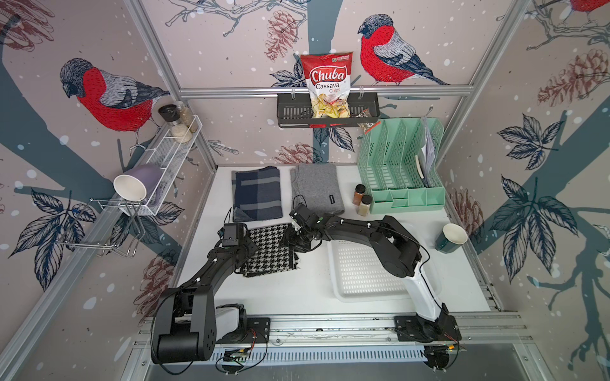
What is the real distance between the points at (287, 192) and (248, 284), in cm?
43.9
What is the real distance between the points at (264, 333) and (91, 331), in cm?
45.2
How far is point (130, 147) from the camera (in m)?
0.74
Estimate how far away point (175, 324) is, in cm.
43.6
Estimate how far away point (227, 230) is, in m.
0.72
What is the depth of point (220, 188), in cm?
114.3
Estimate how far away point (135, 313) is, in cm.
74.2
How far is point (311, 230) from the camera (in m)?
0.73
